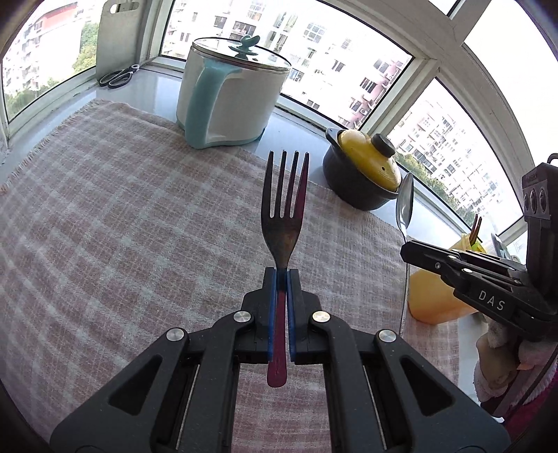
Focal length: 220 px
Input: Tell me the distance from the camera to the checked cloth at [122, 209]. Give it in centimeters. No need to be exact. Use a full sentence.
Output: In camera coordinates, the checked cloth at [122, 209] has a depth of 20 cm.
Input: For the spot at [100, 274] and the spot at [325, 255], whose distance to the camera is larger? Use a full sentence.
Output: When the spot at [100, 274] and the spot at [325, 255] are compared by camera distance, the farther is the spot at [325, 255].
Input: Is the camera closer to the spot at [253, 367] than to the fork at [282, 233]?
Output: no
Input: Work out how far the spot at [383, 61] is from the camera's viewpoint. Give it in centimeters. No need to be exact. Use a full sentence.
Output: The estimated depth of the spot at [383, 61] from the camera is 36 cm.
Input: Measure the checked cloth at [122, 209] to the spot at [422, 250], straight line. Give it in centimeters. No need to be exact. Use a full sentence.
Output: The spot at [422, 250] lies at a distance from the checked cloth at [122, 209] of about 31 cm.
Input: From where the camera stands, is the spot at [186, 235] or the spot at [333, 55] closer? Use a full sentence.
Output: Comparing how far the spot at [186, 235] and the spot at [333, 55] are from the camera, the nearer is the spot at [186, 235].
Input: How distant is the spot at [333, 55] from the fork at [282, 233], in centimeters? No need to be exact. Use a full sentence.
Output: In the real scene, the fork at [282, 233] and the spot at [333, 55] are separated by 49 cm, point to point.
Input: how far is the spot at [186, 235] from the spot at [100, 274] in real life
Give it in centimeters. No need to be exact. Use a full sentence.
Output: The spot at [186, 235] lies at a distance from the spot at [100, 274] of about 11 cm.
